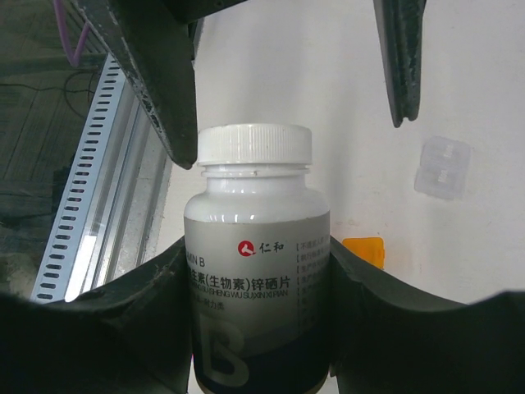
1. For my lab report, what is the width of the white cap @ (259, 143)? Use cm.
It measures about 1.2 cm.
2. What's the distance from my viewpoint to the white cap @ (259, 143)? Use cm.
That's 9.4 cm.
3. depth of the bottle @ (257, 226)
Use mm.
It's roughly 91 mm from the lens.
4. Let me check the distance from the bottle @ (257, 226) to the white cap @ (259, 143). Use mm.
I get 24 mm.
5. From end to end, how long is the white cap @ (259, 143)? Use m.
My estimate is 0.037 m.
